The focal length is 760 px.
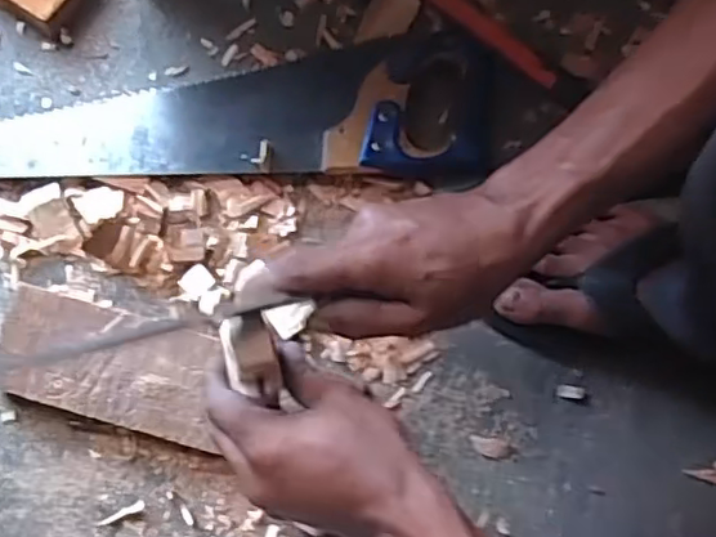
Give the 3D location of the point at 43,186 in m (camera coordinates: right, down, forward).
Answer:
(-0.251, -0.065, 0.589)

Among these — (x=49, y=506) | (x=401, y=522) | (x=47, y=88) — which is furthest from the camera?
(x=47, y=88)

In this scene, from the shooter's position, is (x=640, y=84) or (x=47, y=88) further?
(x=47, y=88)

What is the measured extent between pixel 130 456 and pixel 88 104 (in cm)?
28.2

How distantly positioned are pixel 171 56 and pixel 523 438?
0.418 m

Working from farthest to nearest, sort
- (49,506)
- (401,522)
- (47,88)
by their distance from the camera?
(47,88) > (49,506) > (401,522)

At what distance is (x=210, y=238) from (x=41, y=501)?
0.238 meters

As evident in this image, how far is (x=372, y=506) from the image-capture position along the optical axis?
382mm

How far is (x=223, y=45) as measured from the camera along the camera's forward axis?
2.103ft

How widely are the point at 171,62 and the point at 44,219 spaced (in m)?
0.169

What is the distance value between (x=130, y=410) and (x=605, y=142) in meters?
0.364

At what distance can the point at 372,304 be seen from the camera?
408 millimetres

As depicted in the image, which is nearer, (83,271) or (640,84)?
(640,84)

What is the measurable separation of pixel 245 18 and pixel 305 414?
0.381 m

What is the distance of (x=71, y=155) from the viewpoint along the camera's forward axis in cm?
59.4

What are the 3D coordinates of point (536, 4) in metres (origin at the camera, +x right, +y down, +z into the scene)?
(0.145, -0.219, 0.668)

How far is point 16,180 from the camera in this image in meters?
0.590

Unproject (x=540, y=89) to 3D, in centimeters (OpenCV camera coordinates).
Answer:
(14.4, -14.3, 64.2)

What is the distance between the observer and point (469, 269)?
402mm

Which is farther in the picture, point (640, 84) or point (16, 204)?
point (16, 204)

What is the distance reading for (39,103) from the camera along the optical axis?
0.615 m

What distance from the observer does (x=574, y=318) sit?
1.906 feet

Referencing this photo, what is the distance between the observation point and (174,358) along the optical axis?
1.824 feet
